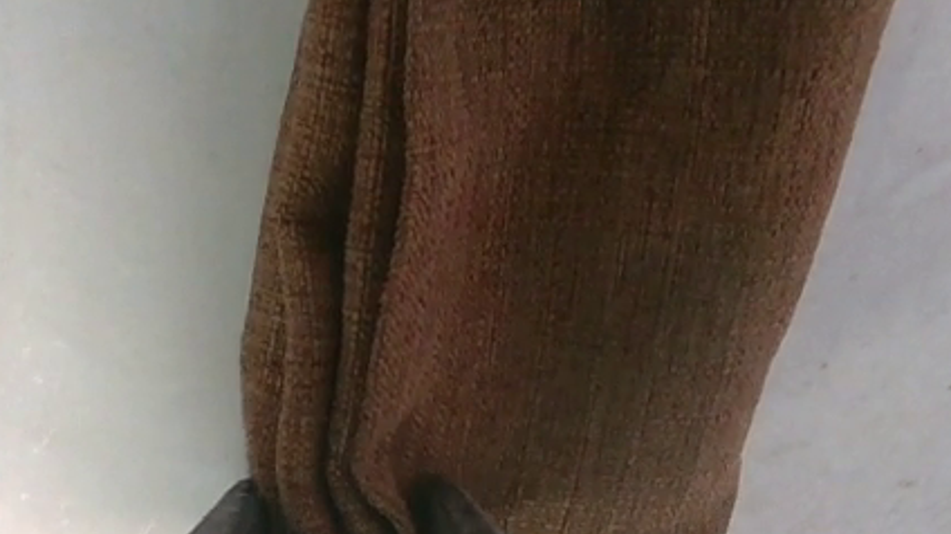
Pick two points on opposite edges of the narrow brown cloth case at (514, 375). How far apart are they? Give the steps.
Real span ~ 7.5 cm
Endpoints: (247, 324), (747, 421)
Apparent span = sqrt((747 - 247)**2 + (421 - 324)**2) = 509 px
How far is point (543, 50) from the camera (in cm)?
12.3
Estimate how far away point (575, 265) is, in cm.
13.3
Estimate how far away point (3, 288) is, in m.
0.132
